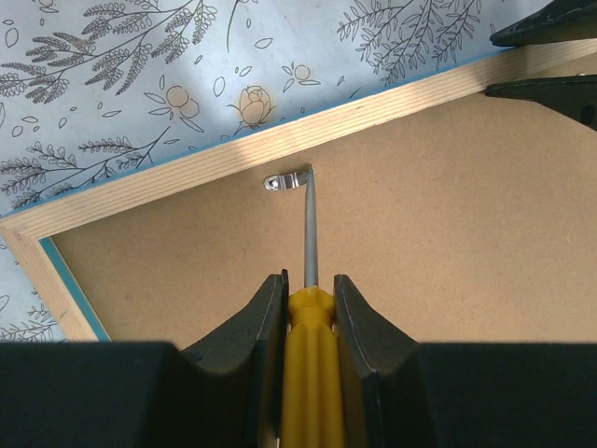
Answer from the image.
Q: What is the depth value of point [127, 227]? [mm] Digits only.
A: 215
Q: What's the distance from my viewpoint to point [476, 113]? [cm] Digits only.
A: 21.1
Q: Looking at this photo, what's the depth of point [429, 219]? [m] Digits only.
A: 0.228
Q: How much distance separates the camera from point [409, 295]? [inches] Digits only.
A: 9.5
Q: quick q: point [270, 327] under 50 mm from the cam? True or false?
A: false
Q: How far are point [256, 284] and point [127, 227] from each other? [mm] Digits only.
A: 75
